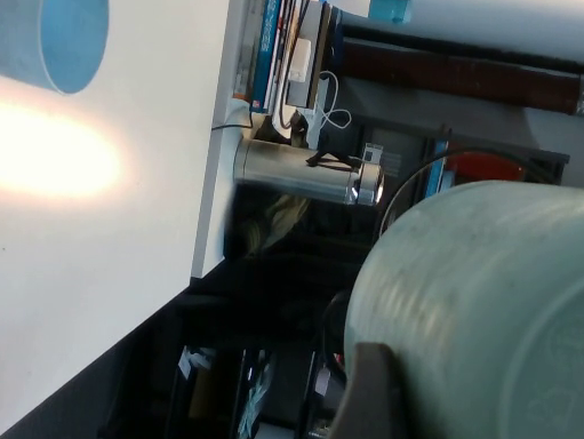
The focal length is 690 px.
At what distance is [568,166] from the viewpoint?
2.255 meters

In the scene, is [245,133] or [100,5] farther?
[245,133]

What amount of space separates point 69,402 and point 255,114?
134.3 centimetres

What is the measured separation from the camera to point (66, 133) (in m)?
0.553

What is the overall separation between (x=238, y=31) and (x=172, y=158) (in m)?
0.250

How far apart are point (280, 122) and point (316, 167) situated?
0.291 ft

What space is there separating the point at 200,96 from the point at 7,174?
0.392 meters

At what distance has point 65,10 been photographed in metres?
0.378

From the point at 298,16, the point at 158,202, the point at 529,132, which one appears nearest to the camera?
the point at 158,202

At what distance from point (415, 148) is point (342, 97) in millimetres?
329

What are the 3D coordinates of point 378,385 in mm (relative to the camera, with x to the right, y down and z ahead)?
(12, 23, 94)

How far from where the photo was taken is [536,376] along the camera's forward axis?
0.090 meters

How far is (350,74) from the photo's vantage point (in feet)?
7.413

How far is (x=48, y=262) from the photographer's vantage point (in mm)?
561

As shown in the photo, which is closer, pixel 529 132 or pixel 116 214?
pixel 116 214

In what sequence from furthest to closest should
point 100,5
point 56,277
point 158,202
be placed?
point 158,202
point 56,277
point 100,5

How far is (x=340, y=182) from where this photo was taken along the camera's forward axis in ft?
3.324

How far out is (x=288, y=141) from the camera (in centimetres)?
111.1

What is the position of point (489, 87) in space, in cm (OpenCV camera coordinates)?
(62.4, -41.7, 217.3)

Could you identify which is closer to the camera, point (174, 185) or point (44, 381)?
point (44, 381)

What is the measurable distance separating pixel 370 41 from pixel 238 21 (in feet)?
4.515

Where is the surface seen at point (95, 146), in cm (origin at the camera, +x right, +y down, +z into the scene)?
(-17.0, -6.3, 60.5)

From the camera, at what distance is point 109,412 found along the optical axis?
237.0 cm
